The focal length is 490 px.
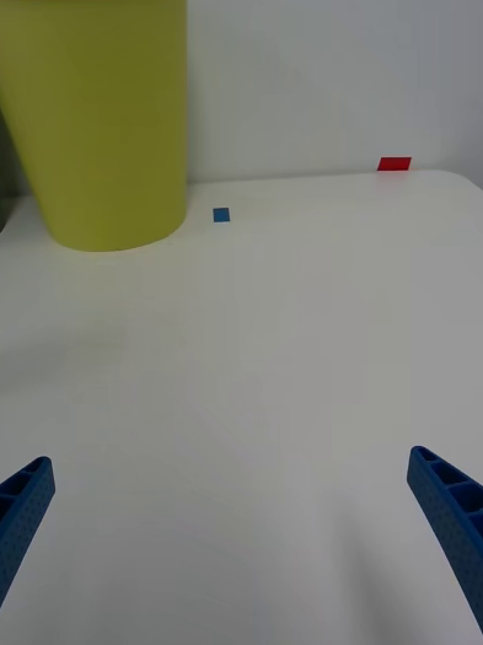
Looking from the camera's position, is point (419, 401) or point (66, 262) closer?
point (419, 401)

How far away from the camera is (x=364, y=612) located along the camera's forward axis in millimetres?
219

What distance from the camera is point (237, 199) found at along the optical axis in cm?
60.2

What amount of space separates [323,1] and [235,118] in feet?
0.512

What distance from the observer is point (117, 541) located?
0.246 metres

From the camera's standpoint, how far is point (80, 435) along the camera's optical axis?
0.303 meters

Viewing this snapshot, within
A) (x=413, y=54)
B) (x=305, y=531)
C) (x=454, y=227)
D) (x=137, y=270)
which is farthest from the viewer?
(x=413, y=54)

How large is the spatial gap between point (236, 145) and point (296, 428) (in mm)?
435

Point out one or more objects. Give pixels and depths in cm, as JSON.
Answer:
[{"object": "light green bin", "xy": [92, 129], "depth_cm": 41.6}]

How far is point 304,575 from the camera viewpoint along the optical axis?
9.16 inches

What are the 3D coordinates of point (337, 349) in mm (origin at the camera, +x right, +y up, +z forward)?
(72, -21, 369)

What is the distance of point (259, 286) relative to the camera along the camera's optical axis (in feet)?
1.447

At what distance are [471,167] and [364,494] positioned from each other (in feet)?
1.879

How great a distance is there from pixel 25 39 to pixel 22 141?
9.7 centimetres

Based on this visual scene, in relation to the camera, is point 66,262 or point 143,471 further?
point 66,262

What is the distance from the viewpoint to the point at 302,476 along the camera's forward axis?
0.278 meters

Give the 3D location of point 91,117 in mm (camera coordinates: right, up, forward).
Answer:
(-128, 175, 409)

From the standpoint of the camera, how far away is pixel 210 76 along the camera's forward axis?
56.8 cm
